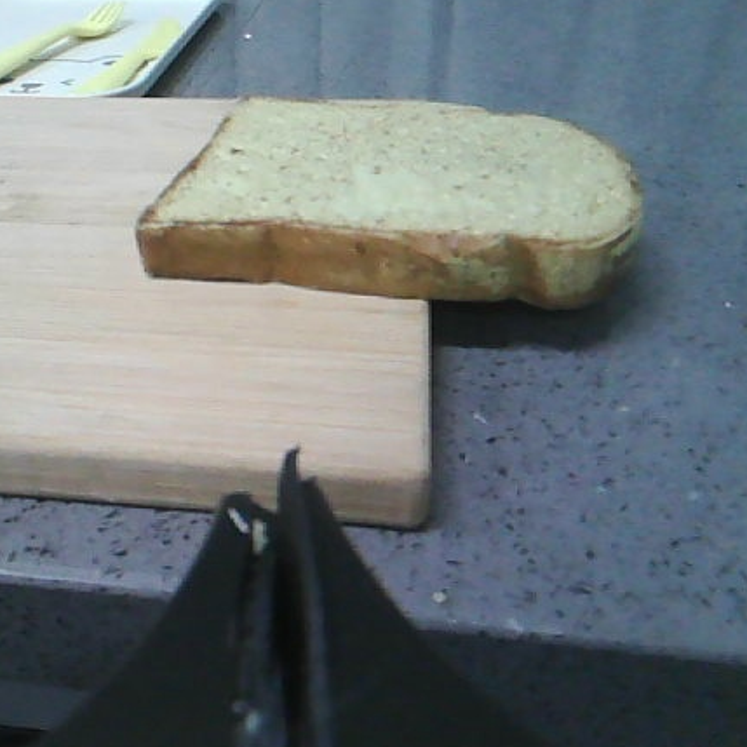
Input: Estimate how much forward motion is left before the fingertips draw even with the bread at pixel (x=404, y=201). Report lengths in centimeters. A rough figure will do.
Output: Roughly 15 centimeters ahead of the tips.
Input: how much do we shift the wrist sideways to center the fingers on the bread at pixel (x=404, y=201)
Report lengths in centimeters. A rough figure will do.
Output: Maybe 4 centimeters to the right.
